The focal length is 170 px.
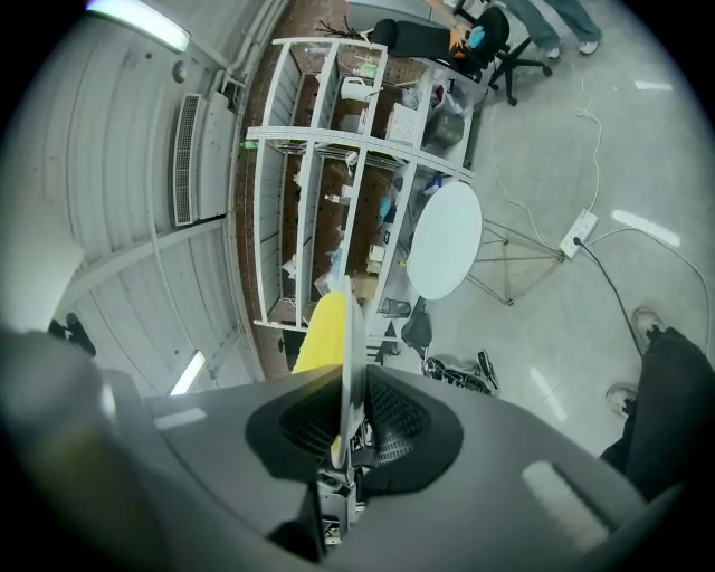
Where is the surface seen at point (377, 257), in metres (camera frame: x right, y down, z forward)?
(0.169, -0.255, 1.639)

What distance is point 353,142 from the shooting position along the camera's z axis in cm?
108.9

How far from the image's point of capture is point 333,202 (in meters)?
1.866

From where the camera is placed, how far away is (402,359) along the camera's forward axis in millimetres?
2146

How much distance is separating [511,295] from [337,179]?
1.952 meters

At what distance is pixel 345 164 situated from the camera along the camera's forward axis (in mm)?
1670

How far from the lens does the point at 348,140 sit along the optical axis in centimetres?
107.9

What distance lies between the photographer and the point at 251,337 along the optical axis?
9.102 feet

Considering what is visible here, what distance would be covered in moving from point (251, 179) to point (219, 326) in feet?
7.534

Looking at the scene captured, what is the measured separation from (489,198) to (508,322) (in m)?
0.913

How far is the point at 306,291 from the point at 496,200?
7.280ft

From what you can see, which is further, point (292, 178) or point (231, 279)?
point (231, 279)

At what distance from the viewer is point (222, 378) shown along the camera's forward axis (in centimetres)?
233.1

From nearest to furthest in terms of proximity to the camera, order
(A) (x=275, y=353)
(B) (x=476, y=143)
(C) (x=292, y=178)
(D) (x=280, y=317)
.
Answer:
1. (B) (x=476, y=143)
2. (C) (x=292, y=178)
3. (D) (x=280, y=317)
4. (A) (x=275, y=353)

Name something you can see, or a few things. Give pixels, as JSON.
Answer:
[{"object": "plate", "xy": [349, 336]}, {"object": "yellow cob", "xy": [325, 330]}]

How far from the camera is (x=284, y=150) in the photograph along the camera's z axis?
1.489 m

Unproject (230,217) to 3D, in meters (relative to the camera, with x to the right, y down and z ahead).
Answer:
(-1.606, -0.824, 1.727)

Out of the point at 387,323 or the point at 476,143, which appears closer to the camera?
the point at 476,143
